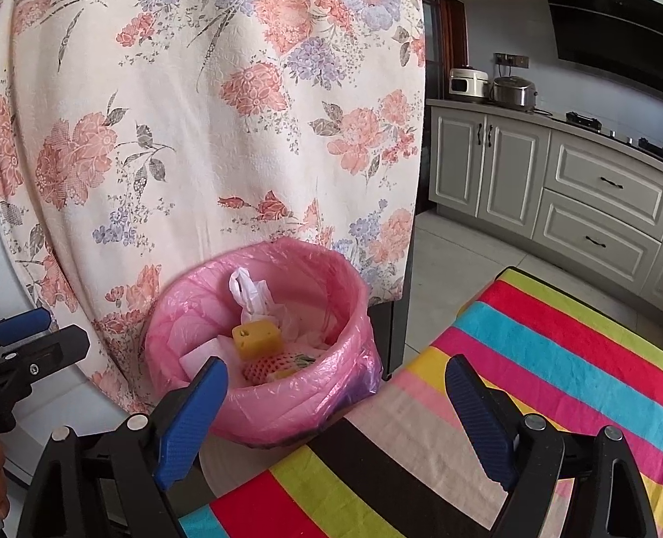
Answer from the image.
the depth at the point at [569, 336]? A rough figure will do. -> ~0.30 meters
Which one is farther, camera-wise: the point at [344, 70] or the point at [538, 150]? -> the point at [538, 150]
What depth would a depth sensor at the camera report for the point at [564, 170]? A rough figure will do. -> ~1.13 meters
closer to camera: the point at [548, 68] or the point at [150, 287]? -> the point at [150, 287]
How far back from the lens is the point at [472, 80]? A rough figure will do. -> ~1.44 meters
